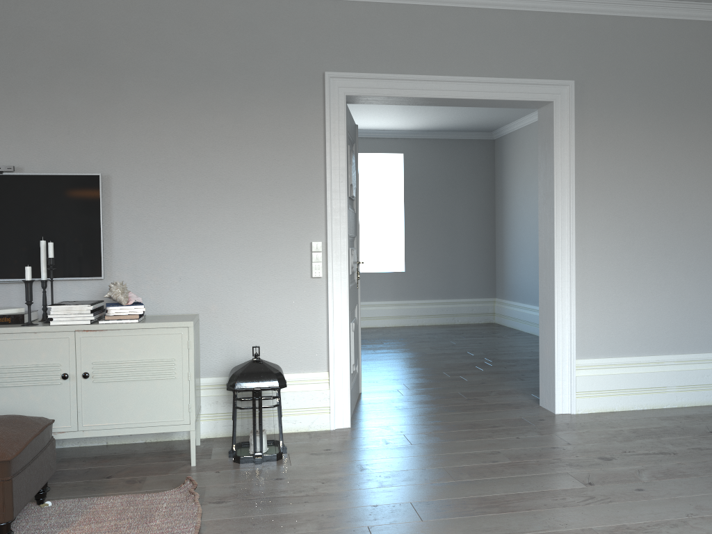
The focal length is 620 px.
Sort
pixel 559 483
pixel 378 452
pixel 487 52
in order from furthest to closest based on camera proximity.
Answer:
pixel 487 52
pixel 378 452
pixel 559 483

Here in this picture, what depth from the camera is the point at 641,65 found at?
13.7 feet

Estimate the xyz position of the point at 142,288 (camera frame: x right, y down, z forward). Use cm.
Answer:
(-126, 15, 364)

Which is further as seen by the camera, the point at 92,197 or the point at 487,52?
the point at 487,52

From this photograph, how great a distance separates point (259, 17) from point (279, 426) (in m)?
2.41

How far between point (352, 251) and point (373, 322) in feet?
14.7

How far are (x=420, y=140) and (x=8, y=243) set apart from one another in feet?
20.3

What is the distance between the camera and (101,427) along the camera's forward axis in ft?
10.2

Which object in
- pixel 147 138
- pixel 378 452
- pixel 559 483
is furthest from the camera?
pixel 147 138

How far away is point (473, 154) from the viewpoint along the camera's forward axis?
29.1 feet

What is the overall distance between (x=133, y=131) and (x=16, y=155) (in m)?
0.65

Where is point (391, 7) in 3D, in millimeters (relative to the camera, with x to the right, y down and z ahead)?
(224, -1595, 3857)

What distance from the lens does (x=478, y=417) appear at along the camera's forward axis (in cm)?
404

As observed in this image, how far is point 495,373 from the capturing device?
544 cm

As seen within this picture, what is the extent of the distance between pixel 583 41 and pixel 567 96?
0.39 metres

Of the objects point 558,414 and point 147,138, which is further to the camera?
point 558,414

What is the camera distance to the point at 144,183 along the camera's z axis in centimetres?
363

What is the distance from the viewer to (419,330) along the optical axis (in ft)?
27.0

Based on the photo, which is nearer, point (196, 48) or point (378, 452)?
point (378, 452)

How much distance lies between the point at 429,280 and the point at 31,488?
6.80 metres

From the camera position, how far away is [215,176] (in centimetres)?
370

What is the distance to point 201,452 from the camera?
11.2ft

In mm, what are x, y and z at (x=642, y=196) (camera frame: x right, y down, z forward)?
(1944, -452, 4190)
